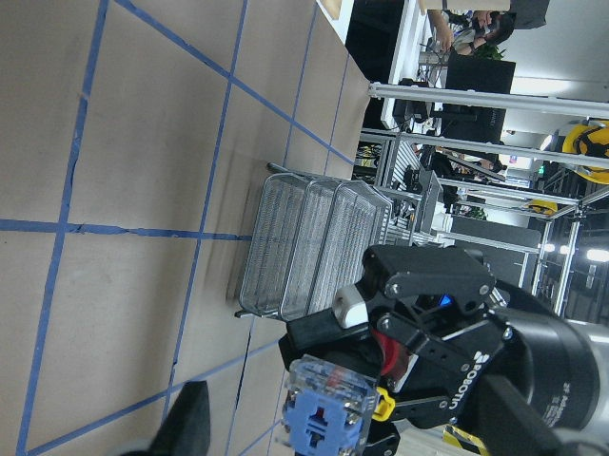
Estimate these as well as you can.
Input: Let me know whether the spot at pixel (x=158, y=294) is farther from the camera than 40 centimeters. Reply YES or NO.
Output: YES.
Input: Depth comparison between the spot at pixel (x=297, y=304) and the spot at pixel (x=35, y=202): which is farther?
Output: The spot at pixel (x=297, y=304).
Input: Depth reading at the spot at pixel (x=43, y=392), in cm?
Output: 45.9 centimeters.
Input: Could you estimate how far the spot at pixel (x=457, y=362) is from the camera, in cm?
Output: 25.3 centimeters.
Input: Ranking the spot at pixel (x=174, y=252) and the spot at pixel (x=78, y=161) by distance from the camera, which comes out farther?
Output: The spot at pixel (x=174, y=252).
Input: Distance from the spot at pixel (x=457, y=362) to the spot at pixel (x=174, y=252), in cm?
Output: 45.2 centimeters.
